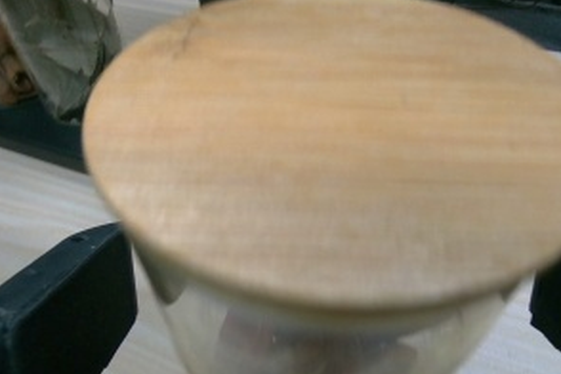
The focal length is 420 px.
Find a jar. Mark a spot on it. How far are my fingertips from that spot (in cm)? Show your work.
Where the fingertips would meet: pixel (327, 231), depth ≈ 11.2 cm
Jar: pixel (56, 12), depth ≈ 23.1 cm
Ahead = object depth - fingertip depth = 23.1 - 11.2 = 11.9 cm
Right of the fingertips ≈ -14.3 cm
Down from the fingertips ≈ -11.6 cm
Distance = √(ahead² + right² + down²) = √(11.9² + (-14.3)² + (-11.6)²) = 21.9 cm
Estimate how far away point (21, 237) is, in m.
0.236
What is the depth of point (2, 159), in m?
0.282
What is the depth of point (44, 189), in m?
0.262
